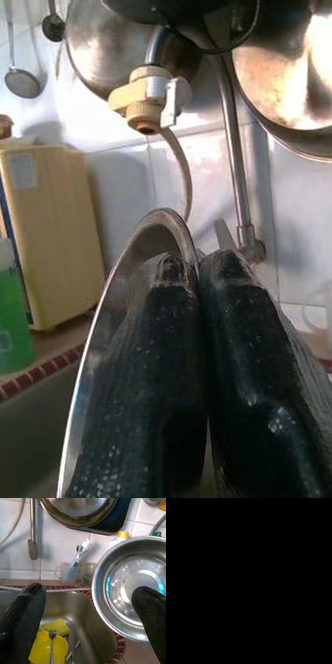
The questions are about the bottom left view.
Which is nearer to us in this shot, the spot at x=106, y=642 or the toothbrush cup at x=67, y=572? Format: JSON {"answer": "spot at x=106, y=642"}
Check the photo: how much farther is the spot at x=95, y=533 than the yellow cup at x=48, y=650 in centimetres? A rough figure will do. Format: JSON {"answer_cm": 19}
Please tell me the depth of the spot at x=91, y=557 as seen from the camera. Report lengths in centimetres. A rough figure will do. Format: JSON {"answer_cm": 61}
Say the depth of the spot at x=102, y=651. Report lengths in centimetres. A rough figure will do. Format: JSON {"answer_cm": 38}
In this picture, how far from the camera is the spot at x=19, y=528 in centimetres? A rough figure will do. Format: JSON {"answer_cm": 48}
